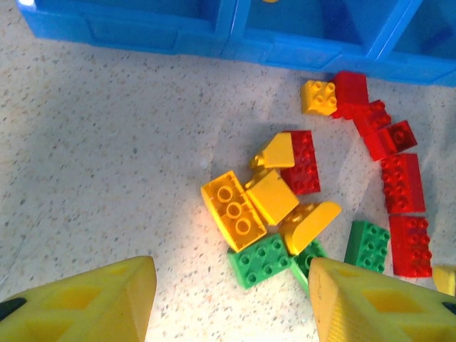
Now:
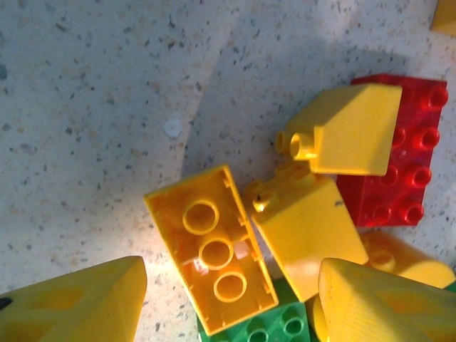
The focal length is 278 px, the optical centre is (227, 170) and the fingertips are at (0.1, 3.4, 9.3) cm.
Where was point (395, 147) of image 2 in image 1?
[297, 157]
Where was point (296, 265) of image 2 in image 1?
[269, 207]
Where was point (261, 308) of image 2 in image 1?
[259, 235]
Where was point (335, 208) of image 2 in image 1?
[278, 180]
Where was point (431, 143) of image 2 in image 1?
[312, 153]
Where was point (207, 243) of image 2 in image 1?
[229, 206]
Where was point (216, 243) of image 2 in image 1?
[232, 205]
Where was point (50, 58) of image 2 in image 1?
[153, 143]
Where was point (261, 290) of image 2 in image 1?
[257, 227]
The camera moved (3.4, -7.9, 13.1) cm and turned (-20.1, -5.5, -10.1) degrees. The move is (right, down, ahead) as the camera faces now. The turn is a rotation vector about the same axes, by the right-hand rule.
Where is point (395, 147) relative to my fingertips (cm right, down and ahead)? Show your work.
Match in image 1: (297, 157)
Lens distortion: small
With the camera's turn undone = (297, 157) rotated by (20.1, 5.5, 10.1) degrees = (343, 69)
Shift in y = 69 - 147 = -78 px
Pixels from centre = 69 - 170 = -101 px
Depth = (focal length × move down - pixels from centre × move ahead) / shift = (278 × (-7.9) - (-101) × 13.1) / (-78) = (-2196.2 - (-1323.1)) / (-78) = -873.1 / (-78) = 11.2 cm
Right of the camera = (x - centre x) × depth / focal length = (395 - 227) × 11.2 / 278 = 6.8 cm
Down from the camera = (y - centre y) × depth / focal length = (147 - 170) × 11.2 / 278 = -0.9 cm
From the fingertips = (right, down, depth) - fingertips = (6.8, -0.9, 11.2) - (0.1, 3.4, 9.3) = (6.7, -4.3, 1.9) cm
Between the fingers? no
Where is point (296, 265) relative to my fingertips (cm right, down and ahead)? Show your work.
Match in image 1: (269, 207)
Lens distortion: small
With the camera's turn undone = (269, 207) rotated by (20.1, 5.5, 10.1) degrees = (299, 118)
Shift in y = 118 - 265 = -147 px
Pixels from centre = 118 - 170 = -52 px
Depth = (focal length × move down - pixels from centre × move ahead) / shift = (278 × (-7.9) - (-52) × 13.1) / (-147) = (-2196.2 - (-681.2)) / (-147) = -1515 / (-147) = 10.3 cm
Right of the camera = (x - centre x) × depth / focal length = (296 - 227) × 10.3 / 278 = 2.6 cm
Down from the camera = (y - centre y) × depth / focal length = (265 - 170) × 10.3 / 278 = 3.5 cm
From the fingertips = (right, down, depth) - fingertips = (2.6, 3.5, 10.3) - (0.1, 3.4, 9.3) = (2.5, 0.1, 1.0) cm
Between the fingers? maybe
